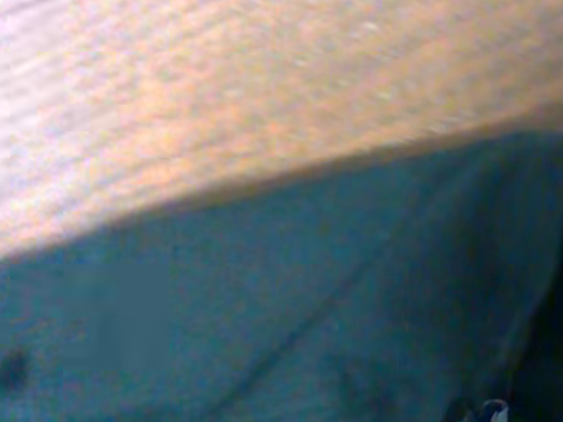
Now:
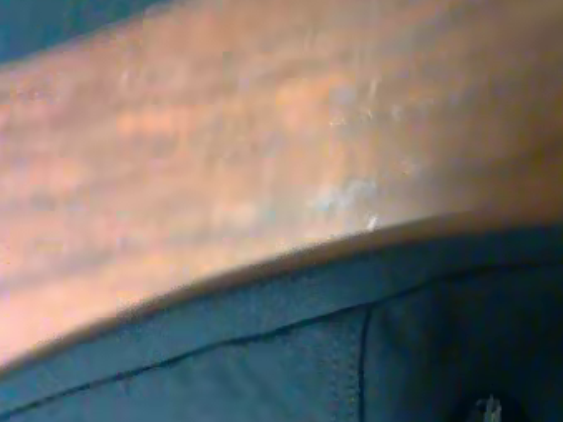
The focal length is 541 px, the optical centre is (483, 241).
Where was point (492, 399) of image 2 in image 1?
on the gripper
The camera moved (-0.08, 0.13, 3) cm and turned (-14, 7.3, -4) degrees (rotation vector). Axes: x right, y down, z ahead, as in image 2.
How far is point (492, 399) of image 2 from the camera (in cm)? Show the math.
In image 1: it moves with the camera, so can't triangulate
Depth by eye ≈ 9.2 cm
